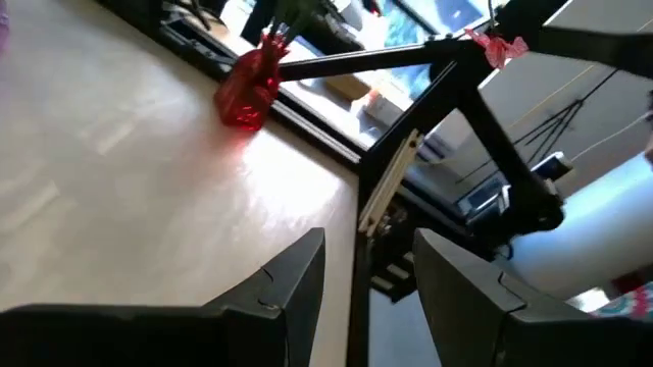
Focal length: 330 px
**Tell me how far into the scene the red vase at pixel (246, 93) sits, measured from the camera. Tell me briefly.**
Somewhere near 14.5 in.

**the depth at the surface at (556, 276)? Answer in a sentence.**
It's about 101.3 in away.

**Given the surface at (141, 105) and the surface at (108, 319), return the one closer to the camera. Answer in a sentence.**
It's the surface at (108, 319).

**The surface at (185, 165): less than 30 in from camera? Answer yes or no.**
Yes.

